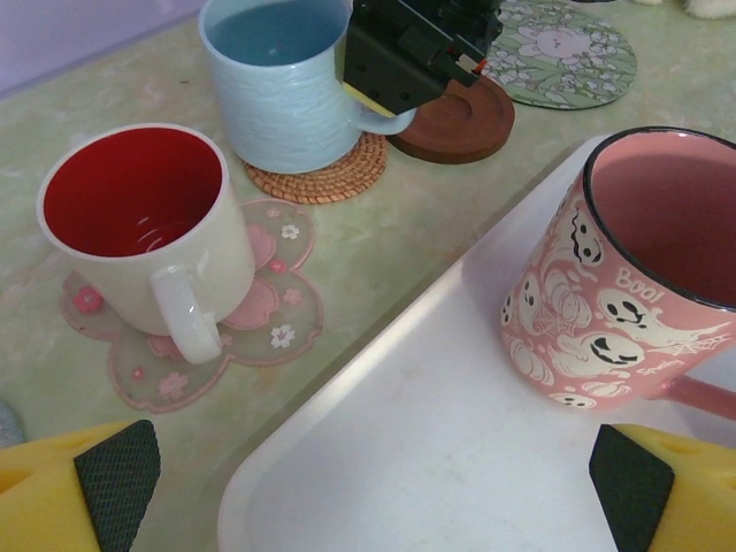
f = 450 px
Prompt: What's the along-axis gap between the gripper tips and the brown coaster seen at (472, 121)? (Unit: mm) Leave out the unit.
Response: 301

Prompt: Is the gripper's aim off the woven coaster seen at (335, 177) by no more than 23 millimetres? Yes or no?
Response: no

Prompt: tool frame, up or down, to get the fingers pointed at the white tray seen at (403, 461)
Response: down

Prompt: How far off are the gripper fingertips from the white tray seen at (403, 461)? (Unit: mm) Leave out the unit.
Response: 143

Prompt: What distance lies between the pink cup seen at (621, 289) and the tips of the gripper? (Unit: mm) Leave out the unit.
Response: 110

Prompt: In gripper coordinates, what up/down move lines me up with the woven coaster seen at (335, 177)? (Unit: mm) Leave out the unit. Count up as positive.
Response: -23

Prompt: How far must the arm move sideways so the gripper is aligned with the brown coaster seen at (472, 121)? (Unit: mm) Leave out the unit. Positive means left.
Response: -75

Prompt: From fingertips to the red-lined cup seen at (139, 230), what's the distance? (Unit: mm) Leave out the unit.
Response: 223

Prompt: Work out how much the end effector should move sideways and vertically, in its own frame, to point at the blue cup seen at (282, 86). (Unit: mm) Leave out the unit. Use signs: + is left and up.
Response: (53, 42)

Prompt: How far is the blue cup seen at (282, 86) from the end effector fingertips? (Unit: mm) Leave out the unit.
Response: 214

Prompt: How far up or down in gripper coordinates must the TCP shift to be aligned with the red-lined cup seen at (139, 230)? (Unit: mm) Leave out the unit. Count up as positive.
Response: -33

